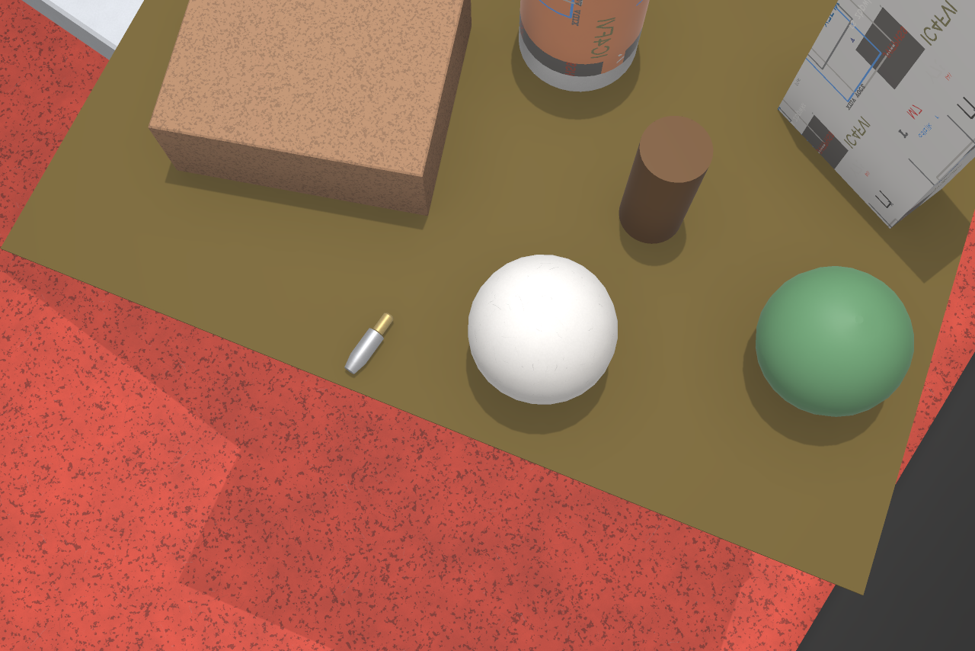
What's the z-distance of the plug located at 368,344 from the camera in inches? Answer: 18.7
So how far is the spot at 636,11 from the plug located at 368,344 in inches? Answer: 7.8
Depth to the spot at 111,370, please. Use inches. Answer: 51.2
